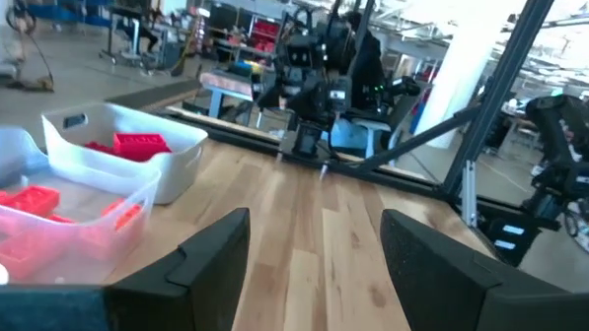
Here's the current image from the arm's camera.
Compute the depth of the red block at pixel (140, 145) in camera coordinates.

Maybe 456 mm.

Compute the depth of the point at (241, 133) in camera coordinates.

Maybe 796 mm.

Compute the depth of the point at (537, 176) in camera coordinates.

Maybe 785 mm.

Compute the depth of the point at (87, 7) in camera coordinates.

Maybe 4695 mm.

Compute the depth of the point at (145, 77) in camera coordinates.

Maybe 4881 mm.

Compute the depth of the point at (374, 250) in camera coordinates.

Maybe 477 mm.

